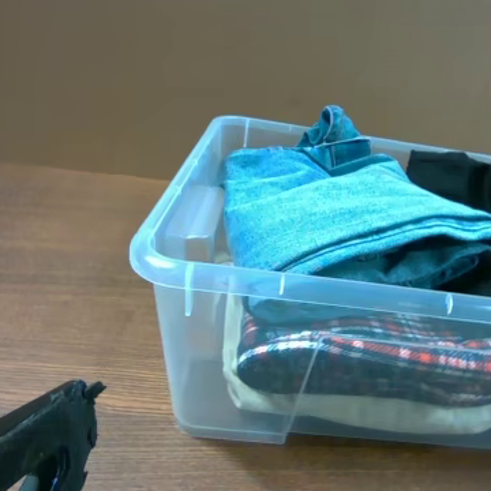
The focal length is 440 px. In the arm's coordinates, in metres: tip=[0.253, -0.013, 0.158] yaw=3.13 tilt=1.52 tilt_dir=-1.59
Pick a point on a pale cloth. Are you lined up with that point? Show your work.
Pale cloth: pixel (352, 413)
Where the gripper would land if it went straight down: below the picture
Error right in the picture ≈ 0.048 m
Error up in the picture ≈ 0.117 m
Picture right, in the arm's axes = (cos(yaw), sin(yaw)) = (cos(3.13), sin(3.13)) = (-1.000, 0.012)
Picture up, in the arm's axes = (-sin(yaw), cos(yaw)) = (-0.012, -1.000)
Move = error right · picture right + error up · picture up = 0.048 · (-1.000, 0.012) + 0.117 · (-0.012, -1.000) = (-0.049, -0.116) m
Target = tip + move = (0.253, -0.013) + (-0.049, -0.116) = (0.204, -0.129) m
Length of the move = √((-0.049)² + (-0.116)²) = 0.126 m
Lined up (within 0.02 m)? 0.126 ≥ 0.02, so no
